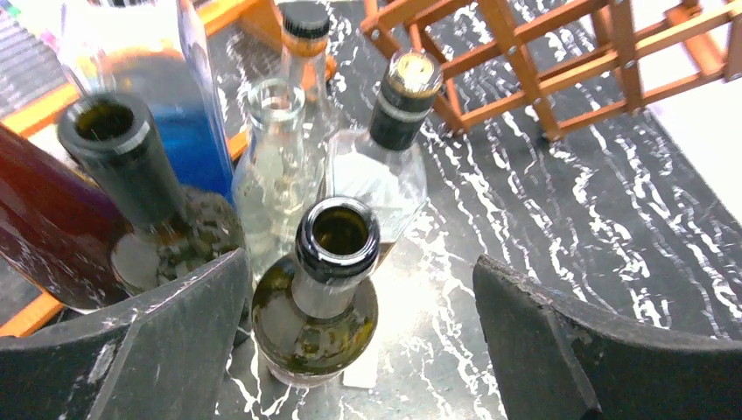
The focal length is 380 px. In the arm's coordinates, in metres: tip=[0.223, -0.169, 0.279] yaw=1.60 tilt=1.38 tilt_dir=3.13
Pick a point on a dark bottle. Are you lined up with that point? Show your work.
Dark bottle: at (315, 310)
Where the gripper would land if lowered vertically: (358, 258)
Error right in the image ≈ -0.012 m
Error up in the image ≈ -0.010 m
Image right, in the arm's axes = (cos(yaw), sin(yaw)) = (cos(1.60), sin(1.60)) = (-0.029, 1.000)
Image up, in the arm's axes = (-sin(yaw), cos(yaw)) = (-1.000, -0.029)
Move = error right · image right + error up · image up = -0.012 · (-0.029, 1.000) + (-0.010) · (-1.000, -0.029) = (0.010, -0.012) m
Goal = tip + move = (0.223, -0.169) + (0.010, -0.012) = (0.233, -0.181) m
Length of the move = √(0.010² + (-0.012)²) = 0.016 m
Lined up (within 0.02 m)? 0.016 < 0.02, so yes
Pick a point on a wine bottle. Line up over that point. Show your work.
Wine bottle: at (374, 159)
Where the gripper would land if lowered vertically: (358, 258)
Error right in the image ≈ 0.018 m
Error up in the image ≈ 0.082 m
Image right, in the arm's axes = (cos(yaw), sin(yaw)) = (cos(1.60), sin(1.60)) = (-0.029, 1.000)
Image up, in the arm's axes = (-sin(yaw), cos(yaw)) = (-1.000, -0.029)
Move = error right · image right + error up · image up = 0.018 · (-0.029, 1.000) + 0.082 · (-1.000, -0.029) = (-0.083, 0.016) m
Goal = tip + move = (0.223, -0.169) + (-0.083, 0.016) = (0.140, -0.153) m
Length of the move = √((-0.083)² + 0.016²) = 0.085 m
Lined up before the move (within 0.02 m)? 0.085 ≥ 0.02, so no
